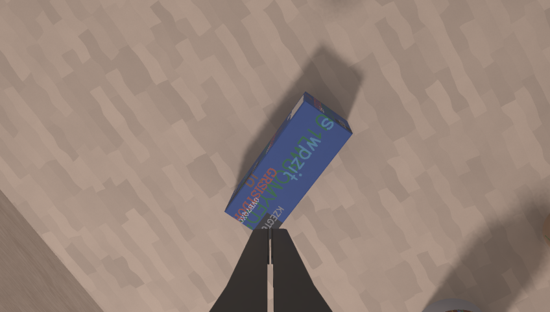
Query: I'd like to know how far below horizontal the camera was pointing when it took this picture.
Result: roughly 73 deg
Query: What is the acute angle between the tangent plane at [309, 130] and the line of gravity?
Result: roughly 90 deg
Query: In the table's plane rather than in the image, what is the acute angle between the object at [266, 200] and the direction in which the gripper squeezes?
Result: roughly 55 deg
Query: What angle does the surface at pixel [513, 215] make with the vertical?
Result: roughly 90 deg
